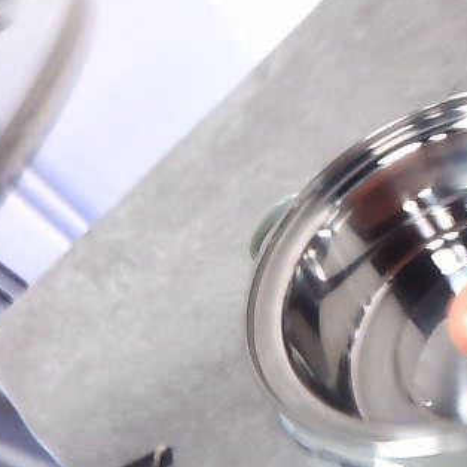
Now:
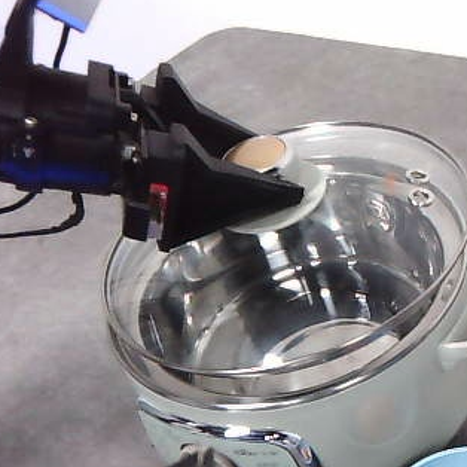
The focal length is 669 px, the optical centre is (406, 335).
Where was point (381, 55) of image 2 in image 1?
out of view
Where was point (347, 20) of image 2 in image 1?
out of view
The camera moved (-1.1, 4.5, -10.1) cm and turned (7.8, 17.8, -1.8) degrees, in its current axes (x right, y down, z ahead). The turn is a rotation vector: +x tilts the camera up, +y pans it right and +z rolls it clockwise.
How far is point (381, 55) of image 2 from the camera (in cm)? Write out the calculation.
Match in image 1: out of view, so can't triangulate
Depth: about 90.9 cm
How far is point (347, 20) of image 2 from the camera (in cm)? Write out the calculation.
Match in image 1: out of view, so can't triangulate
Depth: about 93.0 cm
